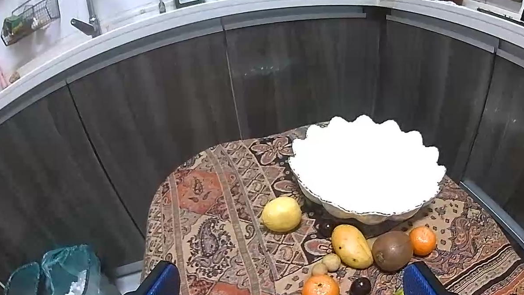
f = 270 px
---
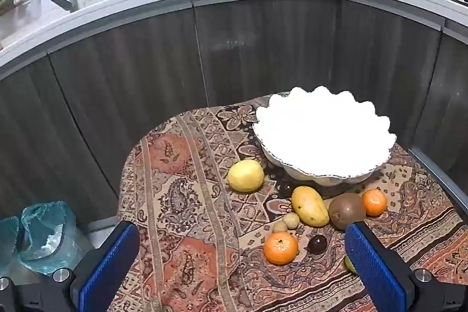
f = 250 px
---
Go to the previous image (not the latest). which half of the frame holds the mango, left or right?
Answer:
Right.
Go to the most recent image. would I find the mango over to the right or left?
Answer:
Right.
